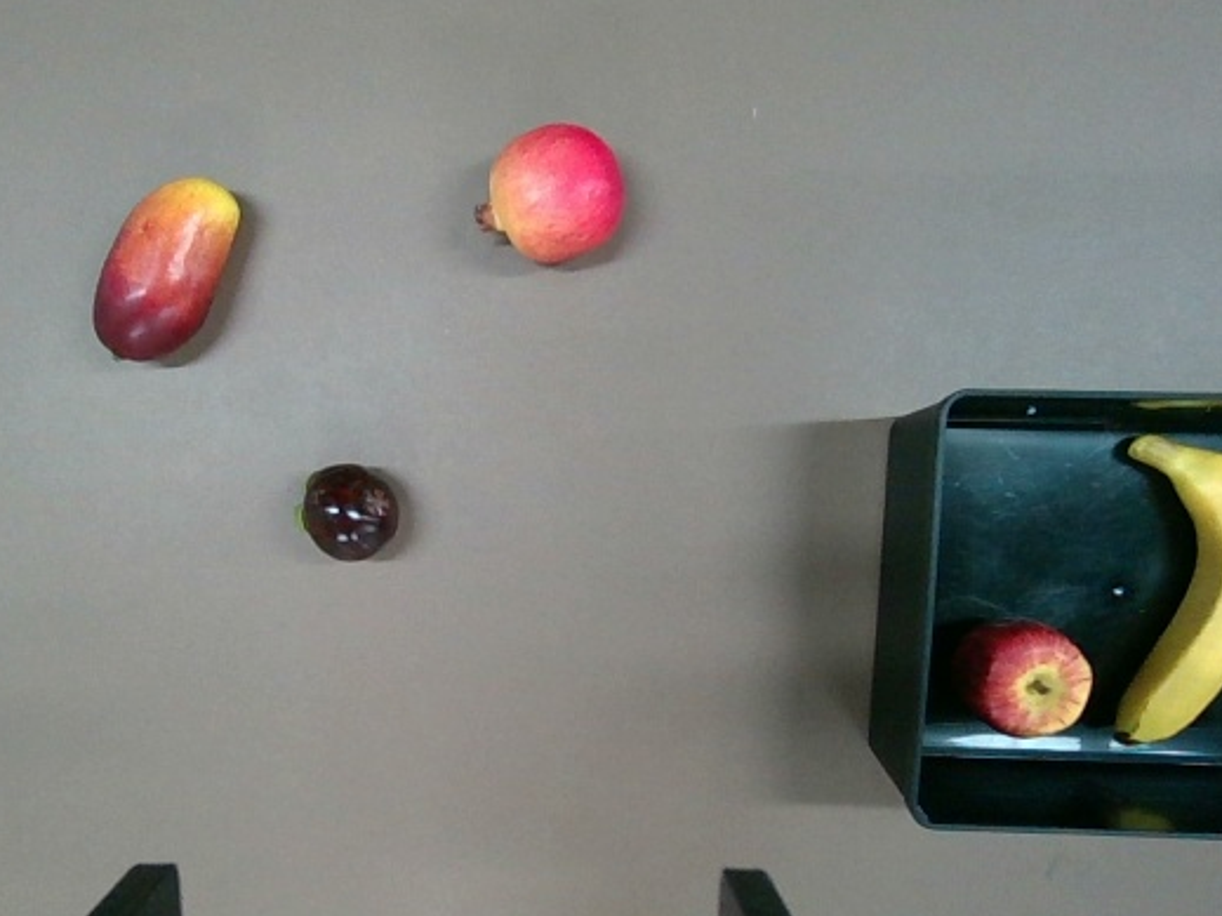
Input: Suppose the banana located at (1201, 644) stays put and the pinkish-red fruit located at (554, 182) gets nudged toward it. Seen from the camera, does the pinkish-red fruit located at (554, 182) slide right or left?
Output: right
Input: If the banana located at (1201, 644) is tapped gently on its right side as the camera sees it, so it shifts a bit, are the pinkish-red fruit located at (554, 182) and the banana located at (1201, 644) closer together or further apart afterwards?
Output: closer together
Input: To centre the box located at (1025, 512) in view, should the wrist camera pan right or left?
Output: right
